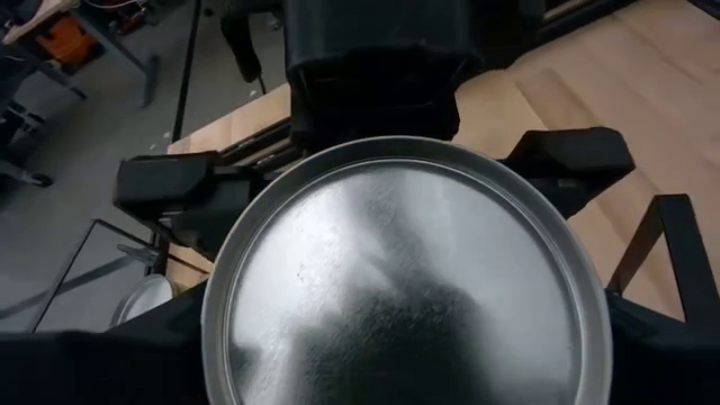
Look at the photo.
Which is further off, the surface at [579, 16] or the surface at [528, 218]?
I think the surface at [579, 16].
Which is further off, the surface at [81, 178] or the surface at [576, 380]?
I think the surface at [81, 178].
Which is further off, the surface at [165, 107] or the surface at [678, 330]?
I think the surface at [165, 107].
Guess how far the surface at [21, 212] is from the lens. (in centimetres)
Close to 264.6 centimeters.
